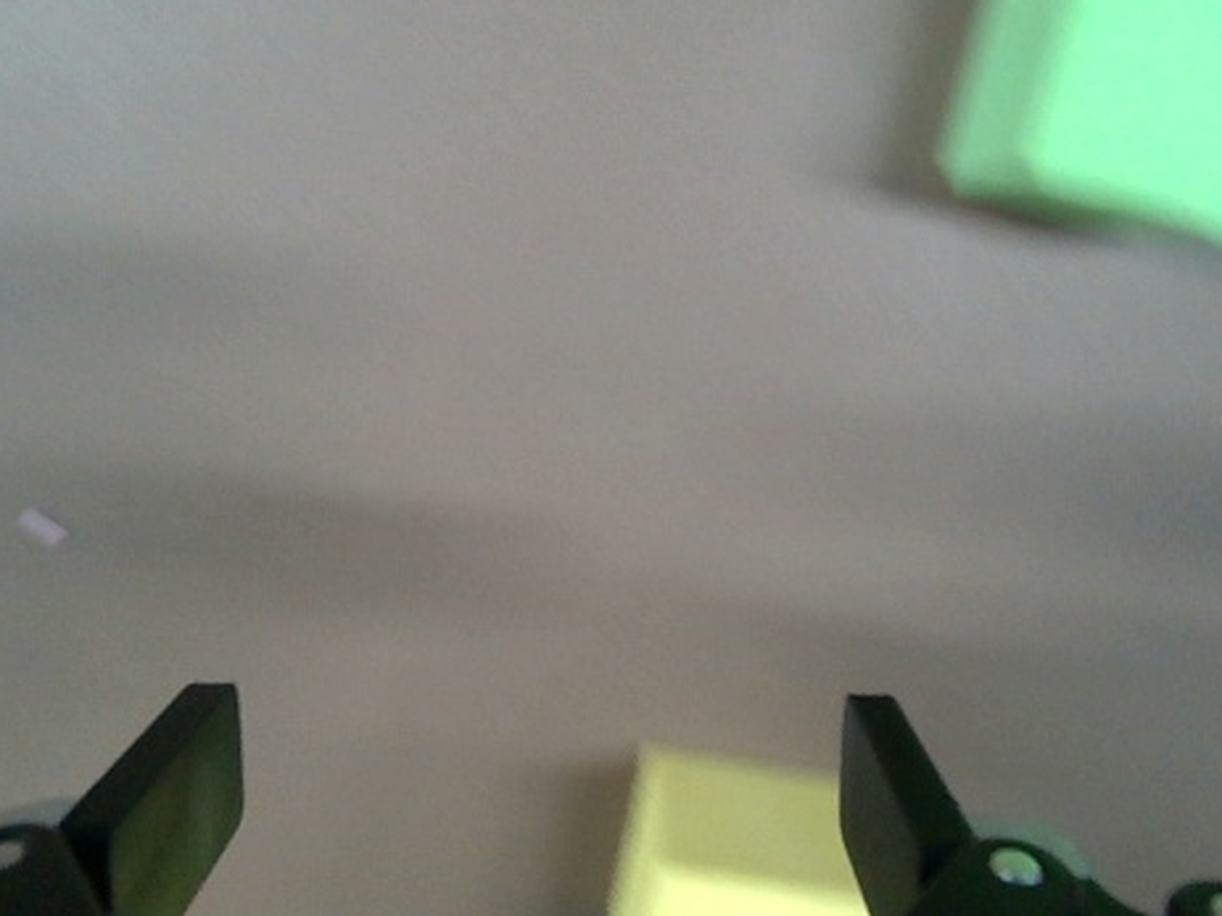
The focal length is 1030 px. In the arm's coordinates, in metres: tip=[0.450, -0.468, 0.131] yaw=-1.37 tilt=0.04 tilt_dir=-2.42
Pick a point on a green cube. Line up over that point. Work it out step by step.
Green cube: pixel (1146, 62)
Spot straight below the gripper: (564, 515)
Gap right in the picture ~ 0.134 m
Gap up in the picture ~ 0.117 m
Picture right, in the arm's axes = (cos(yaw), sin(yaw)) = (cos(-1.37), sin(-1.37)) = (0.199, -0.980)
Picture up, in the arm's axes = (-sin(yaw), cos(yaw)) = (0.980, 0.199)
Move = gap right * picture right + gap up * picture up = 0.134 * (0.199, -0.980) + 0.117 * (0.980, 0.199) = (0.141, -0.108) m
Goal = tip + move = (0.450, -0.468) + (0.141, -0.108) = (0.591, -0.576) m
Length of the move = sqrt(0.141**2 + (-0.108)**2) = 0.178 m
Lined up already (within 0.02 m)? 0.178 >= 0.02, so no
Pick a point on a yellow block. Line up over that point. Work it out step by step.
Yellow block: pixel (737, 888)
Spot straight below the gripper: (564, 515)
Gap right in the picture ~ 0.042 m
Gap up in the picture ~ -0.078 m
Picture right, in the arm's axes = (cos(yaw), sin(yaw)) = (cos(-1.37), sin(-1.37)) = (0.199, -0.980)
Picture up, in the arm's axes = (-sin(yaw), cos(yaw)) = (0.980, 0.199)
Move = gap right * picture right + gap up * picture up = 0.042 * (0.199, -0.980) + (-0.078) * (0.980, 0.199) = (-0.068, -0.057) m
Goal = tip + move = (0.450, -0.468) + (-0.068, -0.057) = (0.382, -0.525) m
Length of the move = sqrt((-0.068)**2 + (-0.057)**2) = 0.089 m
Lined up already (within 0.02 m)? 0.089 >= 0.02, so no
